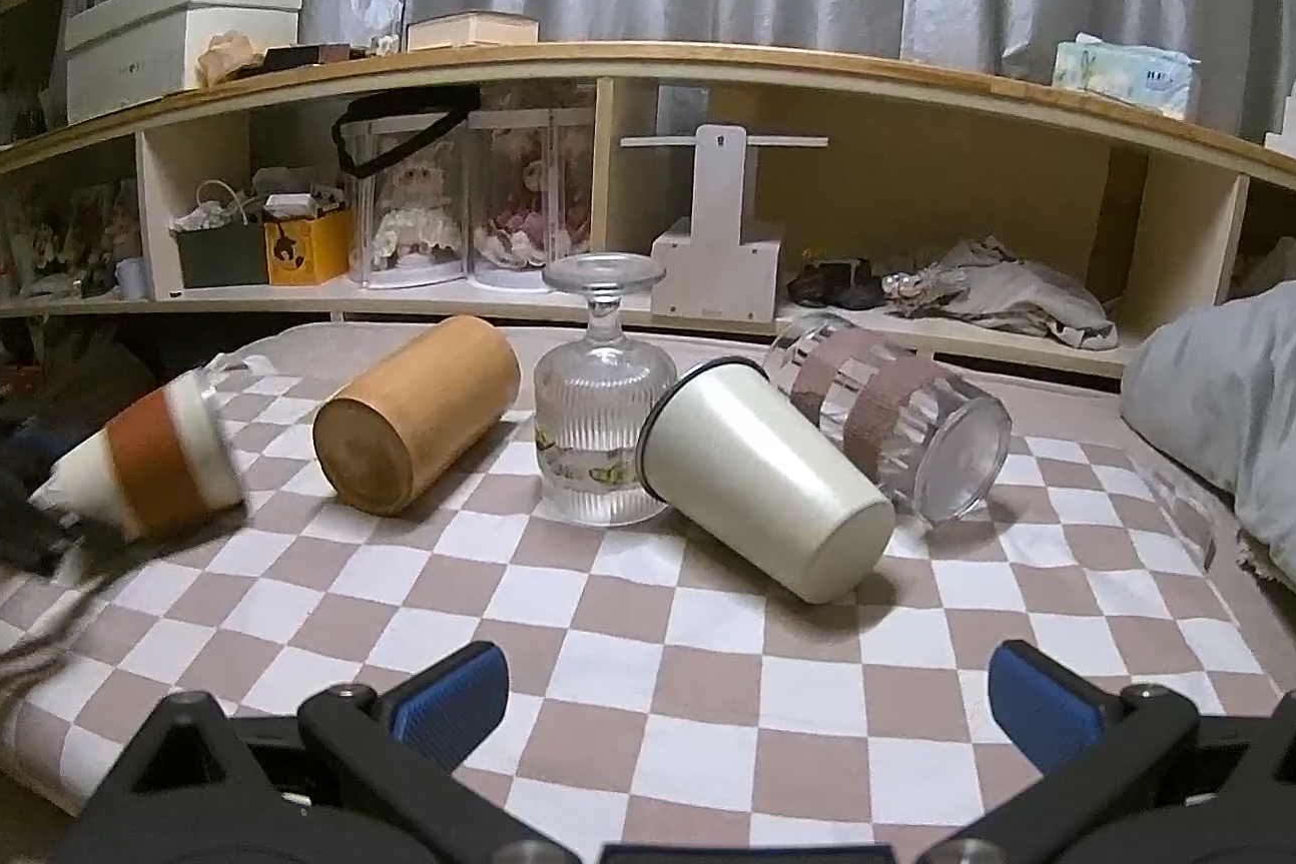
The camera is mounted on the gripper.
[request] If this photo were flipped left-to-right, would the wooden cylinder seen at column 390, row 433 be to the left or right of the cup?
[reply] right
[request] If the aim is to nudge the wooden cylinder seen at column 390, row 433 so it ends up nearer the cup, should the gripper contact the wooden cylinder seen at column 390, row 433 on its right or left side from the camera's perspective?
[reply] left
